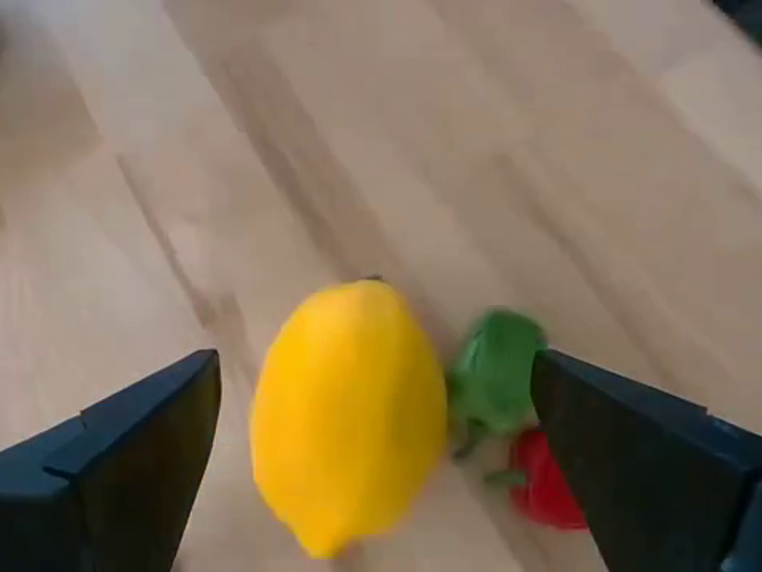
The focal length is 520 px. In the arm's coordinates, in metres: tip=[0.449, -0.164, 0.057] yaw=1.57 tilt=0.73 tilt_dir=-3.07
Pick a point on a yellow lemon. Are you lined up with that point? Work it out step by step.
Yellow lemon: at (348, 413)
Where the gripper would land if it went straight down: (382, 389)
Gap right in the picture ≈ -0.008 m
Gap up in the picture ≈ -0.005 m
Picture right, in the arm's axes = (cos(yaw), sin(yaw)) = (cos(1.57), sin(1.57)) = (0.001, 1.000)
Picture up, in the arm's axes = (-sin(yaw), cos(yaw)) = (-1.000, 0.001)
Move = gap right × picture right + gap up × picture up = -0.008 × (0.001, 1.000) + (-0.005) × (-1.000, 0.001) = (0.005, -0.008) m
Goal = tip + move = (0.449, -0.164) + (0.005, -0.008) = (0.454, -0.172) m
Distance to move = √(0.005² + (-0.008)²) = 0.009 m
Lined up (within 0.02 m)? 0.009 < 0.02, so yes
